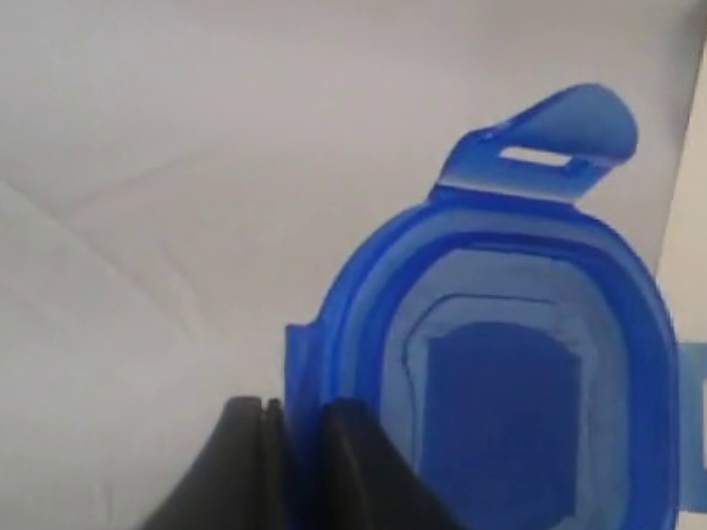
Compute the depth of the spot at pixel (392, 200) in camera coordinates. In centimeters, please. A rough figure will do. About 40 centimetres.
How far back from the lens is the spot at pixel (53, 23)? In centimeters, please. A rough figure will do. About 34 centimetres.
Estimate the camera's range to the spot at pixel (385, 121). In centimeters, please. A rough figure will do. About 40 centimetres.
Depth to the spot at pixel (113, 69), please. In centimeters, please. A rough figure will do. About 35 centimetres.
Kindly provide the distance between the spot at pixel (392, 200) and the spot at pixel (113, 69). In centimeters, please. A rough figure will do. About 14 centimetres.
